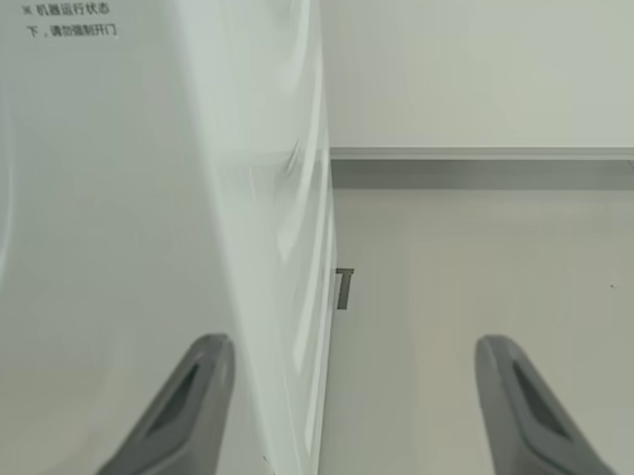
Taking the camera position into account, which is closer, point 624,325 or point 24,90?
point 24,90

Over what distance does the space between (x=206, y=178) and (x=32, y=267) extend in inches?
3.20

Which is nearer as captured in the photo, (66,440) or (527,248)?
(66,440)

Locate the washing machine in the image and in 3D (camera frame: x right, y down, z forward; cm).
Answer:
(91,222), at (-8.0, -0.5, 22.3)

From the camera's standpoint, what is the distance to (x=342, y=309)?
2.188 feet

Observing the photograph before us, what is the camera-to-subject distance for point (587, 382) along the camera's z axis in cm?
56.9

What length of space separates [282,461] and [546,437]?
0.275m

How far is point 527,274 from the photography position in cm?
70.6

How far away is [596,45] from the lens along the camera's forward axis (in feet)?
2.379

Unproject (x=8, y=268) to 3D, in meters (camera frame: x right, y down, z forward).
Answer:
(-0.118, 0.012, 0.238)

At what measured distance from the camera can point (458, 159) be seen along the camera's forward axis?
921 millimetres

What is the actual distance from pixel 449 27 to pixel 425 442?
0.469 meters

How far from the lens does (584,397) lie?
554 mm

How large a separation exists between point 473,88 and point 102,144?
639 millimetres

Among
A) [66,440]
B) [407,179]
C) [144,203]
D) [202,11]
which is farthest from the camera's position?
[407,179]

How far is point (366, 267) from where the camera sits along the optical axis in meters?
0.727

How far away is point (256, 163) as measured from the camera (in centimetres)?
27.8

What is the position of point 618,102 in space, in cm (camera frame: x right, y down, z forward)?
(36.9, -16.5, 76.4)
